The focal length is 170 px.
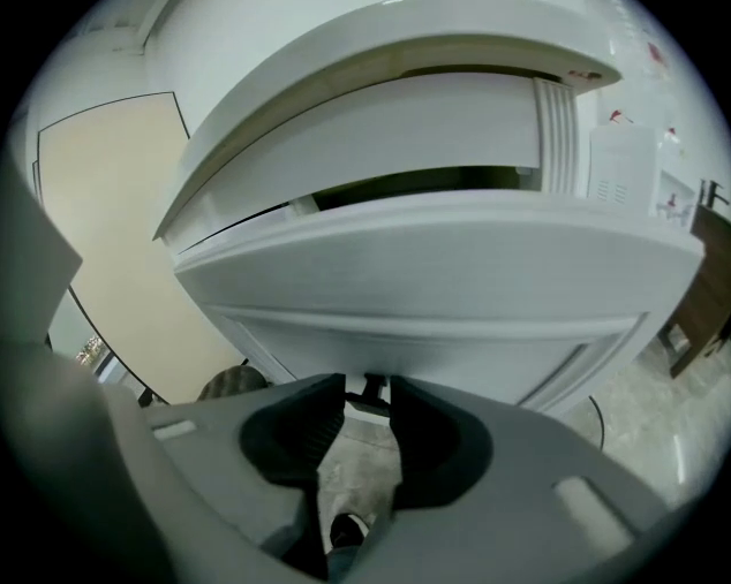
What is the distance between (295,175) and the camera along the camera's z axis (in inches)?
6.69

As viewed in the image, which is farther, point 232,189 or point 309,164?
point 232,189

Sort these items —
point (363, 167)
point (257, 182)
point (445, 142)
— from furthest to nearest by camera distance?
1. point (257, 182)
2. point (363, 167)
3. point (445, 142)

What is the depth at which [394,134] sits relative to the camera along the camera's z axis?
121 mm

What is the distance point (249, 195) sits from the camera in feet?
0.660

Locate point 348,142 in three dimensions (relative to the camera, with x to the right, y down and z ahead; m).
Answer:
(-0.016, -0.143, 0.135)

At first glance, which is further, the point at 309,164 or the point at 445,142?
the point at 309,164

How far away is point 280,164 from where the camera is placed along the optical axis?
0.164m

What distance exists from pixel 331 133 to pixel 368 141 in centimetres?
3.9

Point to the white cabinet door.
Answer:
(459, 285)

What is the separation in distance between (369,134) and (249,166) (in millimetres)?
161

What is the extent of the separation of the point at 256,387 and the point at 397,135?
0.674 meters

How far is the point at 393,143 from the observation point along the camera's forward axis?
0.417 feet

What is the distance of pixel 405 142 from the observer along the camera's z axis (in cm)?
12.4

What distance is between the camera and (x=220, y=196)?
0.213 metres

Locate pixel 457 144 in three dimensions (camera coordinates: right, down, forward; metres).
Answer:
(0.079, -0.128, 0.112)

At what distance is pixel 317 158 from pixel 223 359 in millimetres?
950

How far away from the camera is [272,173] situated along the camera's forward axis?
173mm
